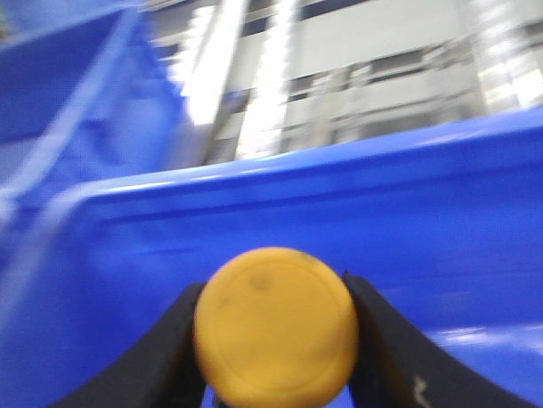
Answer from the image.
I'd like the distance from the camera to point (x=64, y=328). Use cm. 31.5
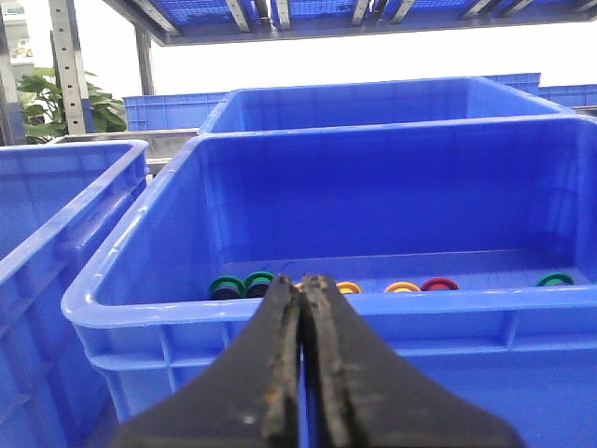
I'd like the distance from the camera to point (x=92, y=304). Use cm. 21.9
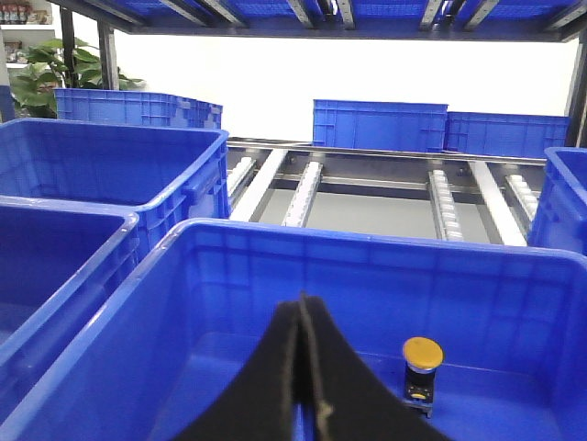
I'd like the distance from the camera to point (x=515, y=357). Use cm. 50.4
